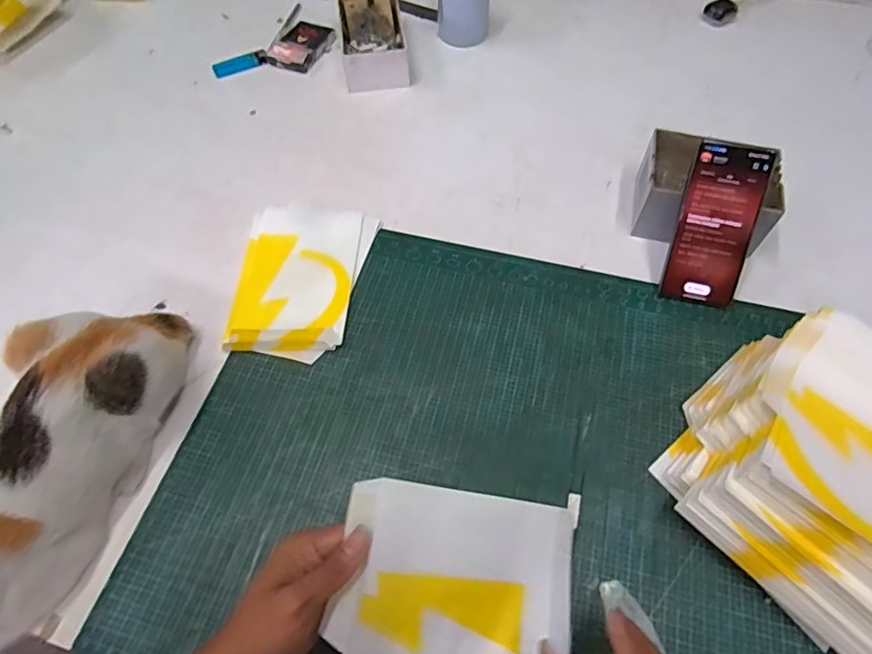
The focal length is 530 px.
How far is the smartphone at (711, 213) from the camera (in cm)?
54.6
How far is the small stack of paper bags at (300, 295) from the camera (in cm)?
58.1
